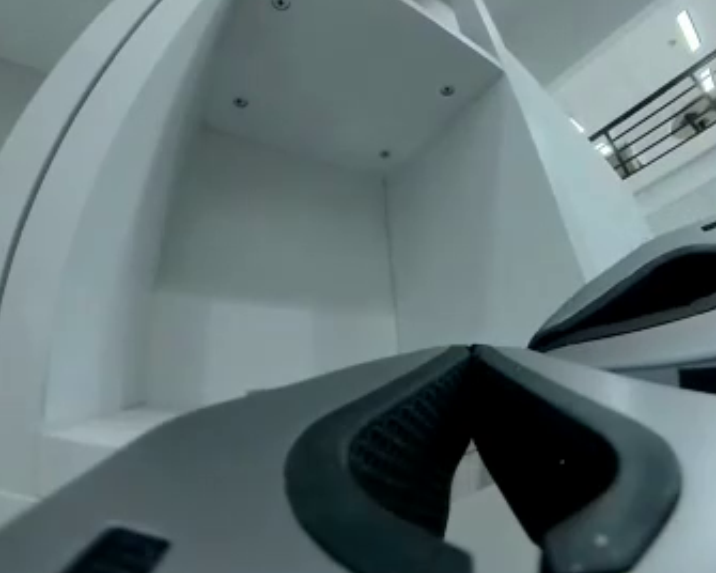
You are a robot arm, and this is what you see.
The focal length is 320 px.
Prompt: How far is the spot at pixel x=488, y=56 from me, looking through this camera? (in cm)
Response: Around 26 cm.

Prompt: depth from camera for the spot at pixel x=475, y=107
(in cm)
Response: I'd say 32 cm.

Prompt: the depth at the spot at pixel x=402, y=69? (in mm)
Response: Approximately 285 mm.

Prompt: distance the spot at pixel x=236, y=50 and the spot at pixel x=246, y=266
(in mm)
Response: ~225 mm

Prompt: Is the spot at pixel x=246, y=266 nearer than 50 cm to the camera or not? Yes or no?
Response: Yes.

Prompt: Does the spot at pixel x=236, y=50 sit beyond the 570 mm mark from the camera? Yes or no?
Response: No.

